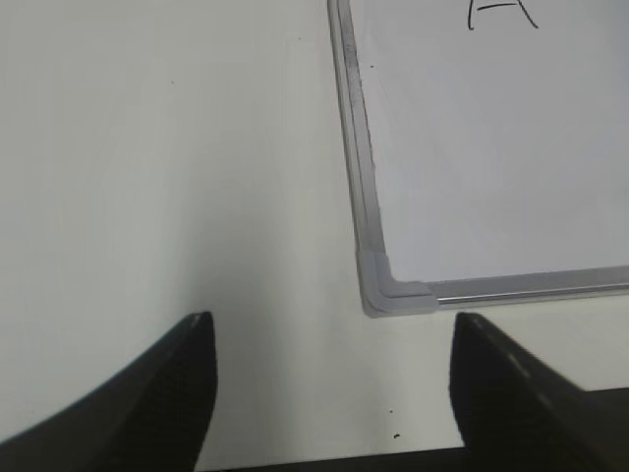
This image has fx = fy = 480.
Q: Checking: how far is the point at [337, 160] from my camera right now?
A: 15.0 inches.
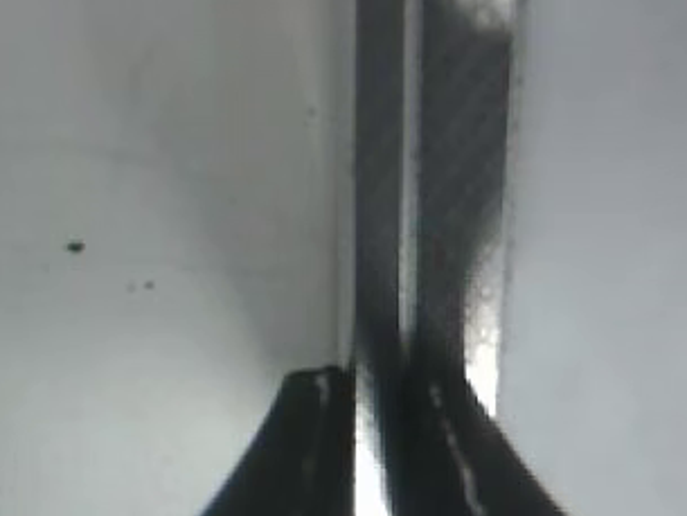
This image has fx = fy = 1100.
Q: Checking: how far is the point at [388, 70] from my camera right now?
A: 4.4 inches.
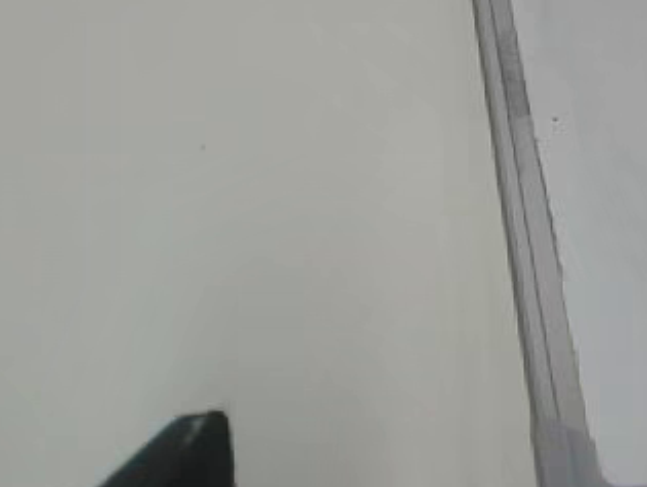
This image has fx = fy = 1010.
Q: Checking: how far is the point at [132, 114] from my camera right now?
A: 20.5 inches.
